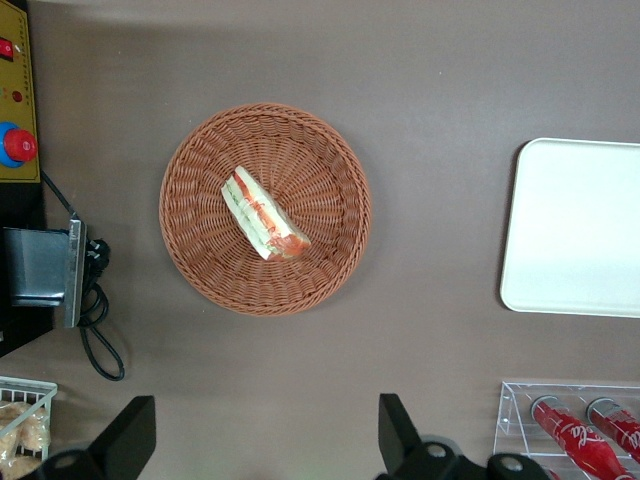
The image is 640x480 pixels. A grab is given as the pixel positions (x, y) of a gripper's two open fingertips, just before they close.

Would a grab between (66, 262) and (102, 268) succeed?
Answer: Yes

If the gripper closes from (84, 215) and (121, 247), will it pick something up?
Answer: No

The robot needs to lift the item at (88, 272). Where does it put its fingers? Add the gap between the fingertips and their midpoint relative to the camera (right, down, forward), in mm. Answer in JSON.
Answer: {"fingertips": [[63, 257], [109, 229]], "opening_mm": 81, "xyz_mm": [-340, -2, 555]}

